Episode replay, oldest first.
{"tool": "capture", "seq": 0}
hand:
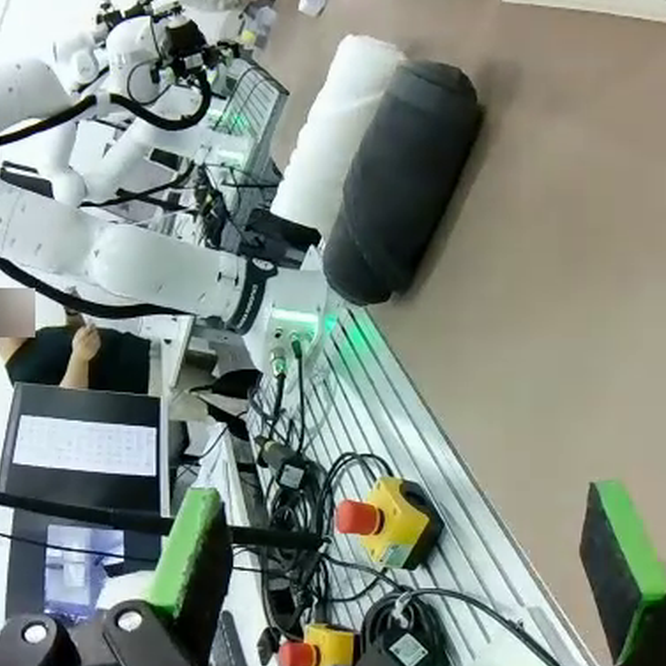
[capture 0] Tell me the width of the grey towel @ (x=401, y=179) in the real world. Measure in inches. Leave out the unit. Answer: 3.4
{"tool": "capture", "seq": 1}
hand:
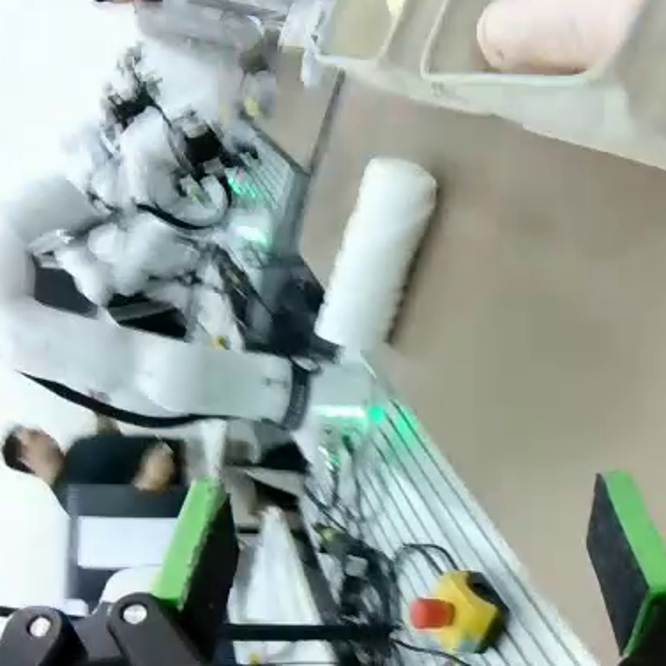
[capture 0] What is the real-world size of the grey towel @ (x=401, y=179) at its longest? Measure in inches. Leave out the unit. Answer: 8.3
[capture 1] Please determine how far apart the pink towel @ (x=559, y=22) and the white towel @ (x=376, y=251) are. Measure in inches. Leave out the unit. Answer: 13.0
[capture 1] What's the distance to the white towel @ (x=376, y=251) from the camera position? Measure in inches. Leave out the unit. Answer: 27.0
